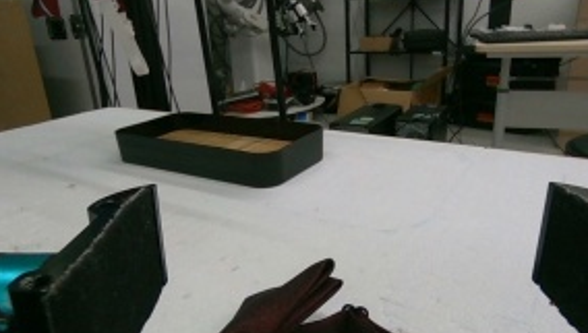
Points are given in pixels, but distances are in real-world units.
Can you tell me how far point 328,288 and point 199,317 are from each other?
0.242ft

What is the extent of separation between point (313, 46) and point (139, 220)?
354.0 cm

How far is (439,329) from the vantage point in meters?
0.193

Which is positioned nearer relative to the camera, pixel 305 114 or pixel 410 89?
pixel 410 89

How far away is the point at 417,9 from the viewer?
10.285 feet

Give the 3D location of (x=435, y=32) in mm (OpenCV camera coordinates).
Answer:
(905, -856, 2895)

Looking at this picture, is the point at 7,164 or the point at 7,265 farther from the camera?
the point at 7,164

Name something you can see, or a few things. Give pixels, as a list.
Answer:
- wooden floor (237, 143)

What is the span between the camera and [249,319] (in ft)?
0.541

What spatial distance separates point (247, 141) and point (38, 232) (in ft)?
0.699

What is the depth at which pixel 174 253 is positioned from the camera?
27.3 cm

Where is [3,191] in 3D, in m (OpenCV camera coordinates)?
(-0.255, 0.022, 0.395)

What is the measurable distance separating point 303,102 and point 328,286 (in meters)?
3.178

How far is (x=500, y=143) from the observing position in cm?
178.4

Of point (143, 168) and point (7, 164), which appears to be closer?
point (143, 168)

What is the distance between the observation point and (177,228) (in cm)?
30.6

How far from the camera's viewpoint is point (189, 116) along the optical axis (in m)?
0.518

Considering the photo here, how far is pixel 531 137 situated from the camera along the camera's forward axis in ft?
8.477
